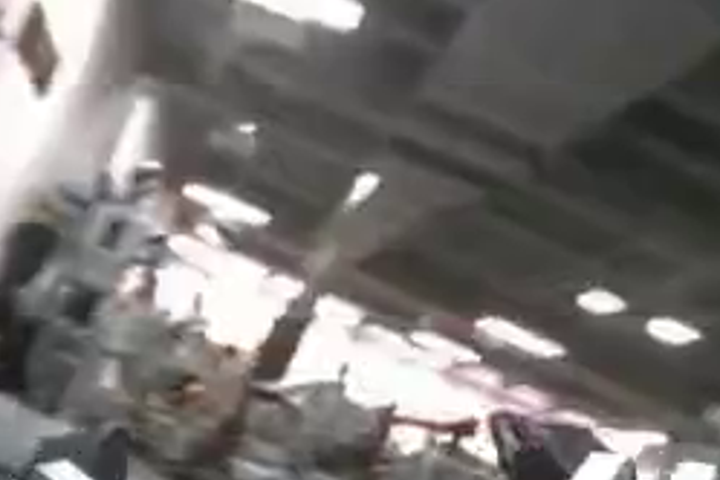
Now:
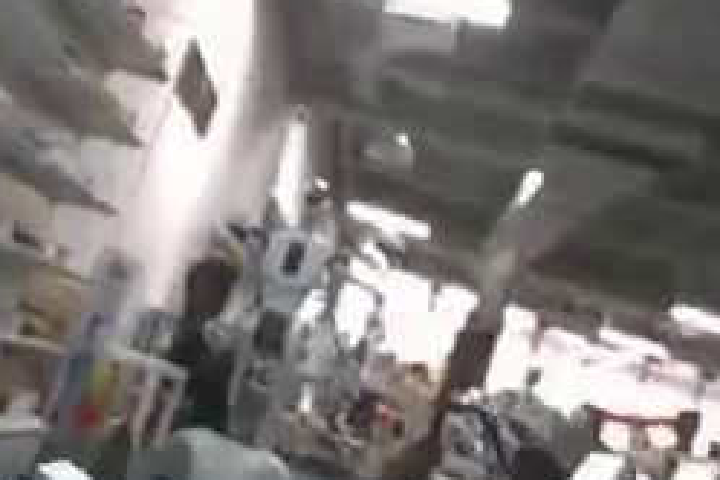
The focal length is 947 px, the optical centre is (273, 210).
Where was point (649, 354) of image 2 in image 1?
[456, 358]
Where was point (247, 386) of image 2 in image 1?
[53, 354]
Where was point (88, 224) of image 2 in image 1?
out of view
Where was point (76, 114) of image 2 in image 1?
out of view
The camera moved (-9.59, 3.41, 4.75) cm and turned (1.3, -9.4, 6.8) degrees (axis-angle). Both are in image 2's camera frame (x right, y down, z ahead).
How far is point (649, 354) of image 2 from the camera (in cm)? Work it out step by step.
Same point in image 1: (456, 358)
Lens distortion: small
Corrected for the turn = (456, 358) rotated by (-1.3, 9.4, -6.8) degrees = (643, 354)
Parallax in x = 643 - 649 = -6 px, too small to triangulate
Depth by eye ~ 780.0 cm
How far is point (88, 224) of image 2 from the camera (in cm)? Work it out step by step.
Same point in image 1: out of view, so can't triangulate
Depth by eye ~ 439.9 cm
